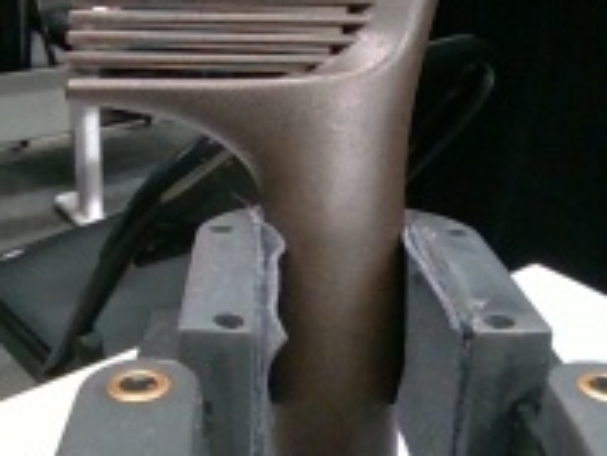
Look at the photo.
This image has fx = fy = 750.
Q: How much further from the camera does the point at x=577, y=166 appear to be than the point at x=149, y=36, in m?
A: In this image, the point at x=577, y=166 is behind the point at x=149, y=36 by roughly 1.184 m.
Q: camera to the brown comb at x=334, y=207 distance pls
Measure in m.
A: The brown comb at x=334, y=207 appears at a camera distance of 0.098 m.
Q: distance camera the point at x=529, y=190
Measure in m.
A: From where the picture was taken, the point at x=529, y=190 is about 1.372 m away.
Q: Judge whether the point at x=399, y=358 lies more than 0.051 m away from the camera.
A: yep
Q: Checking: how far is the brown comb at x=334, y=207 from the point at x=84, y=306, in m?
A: As the crow flies, the brown comb at x=334, y=207 to the point at x=84, y=306 is 0.541 m.
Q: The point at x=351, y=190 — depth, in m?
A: The camera sees the point at x=351, y=190 at a depth of 0.098 m.
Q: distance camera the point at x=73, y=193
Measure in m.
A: The depth of the point at x=73, y=193 is 1.890 m.
